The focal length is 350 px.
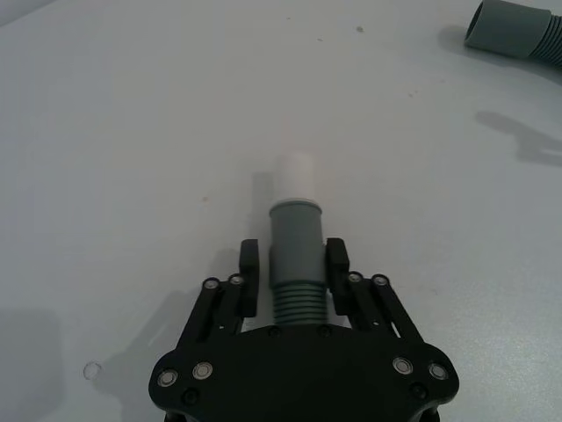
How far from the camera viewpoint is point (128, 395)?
0.456ft

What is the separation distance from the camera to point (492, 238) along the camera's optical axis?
17.6 centimetres

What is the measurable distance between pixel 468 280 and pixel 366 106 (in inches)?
4.27

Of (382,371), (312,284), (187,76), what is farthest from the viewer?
(187,76)

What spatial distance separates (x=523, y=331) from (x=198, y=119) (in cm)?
19.7

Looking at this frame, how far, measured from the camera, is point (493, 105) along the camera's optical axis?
0.721 ft

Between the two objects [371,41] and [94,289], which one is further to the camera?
[371,41]

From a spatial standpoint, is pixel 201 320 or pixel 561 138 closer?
pixel 201 320

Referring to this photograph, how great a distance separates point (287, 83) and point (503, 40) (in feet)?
0.500

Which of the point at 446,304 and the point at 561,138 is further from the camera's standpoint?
the point at 561,138

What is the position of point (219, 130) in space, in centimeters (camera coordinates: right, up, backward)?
(-3.4, 4.6, -19.5)

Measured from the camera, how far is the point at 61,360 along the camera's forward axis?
0.467 feet

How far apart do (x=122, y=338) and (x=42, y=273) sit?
0.049 meters

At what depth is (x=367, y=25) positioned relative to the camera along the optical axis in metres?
0.234

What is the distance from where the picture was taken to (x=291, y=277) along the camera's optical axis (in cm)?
14.6

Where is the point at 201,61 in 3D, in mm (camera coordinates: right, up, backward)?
(-49, 95, -217)

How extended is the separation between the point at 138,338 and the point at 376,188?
0.435ft

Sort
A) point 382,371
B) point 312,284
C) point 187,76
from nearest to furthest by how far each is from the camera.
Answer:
point 382,371 < point 312,284 < point 187,76

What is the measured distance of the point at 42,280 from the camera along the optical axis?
15.5cm

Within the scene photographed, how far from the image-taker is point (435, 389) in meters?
0.091

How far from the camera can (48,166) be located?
0.181 m

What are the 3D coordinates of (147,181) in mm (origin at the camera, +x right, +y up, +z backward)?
(-69, 16, -180)

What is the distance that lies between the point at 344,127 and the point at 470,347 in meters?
0.124
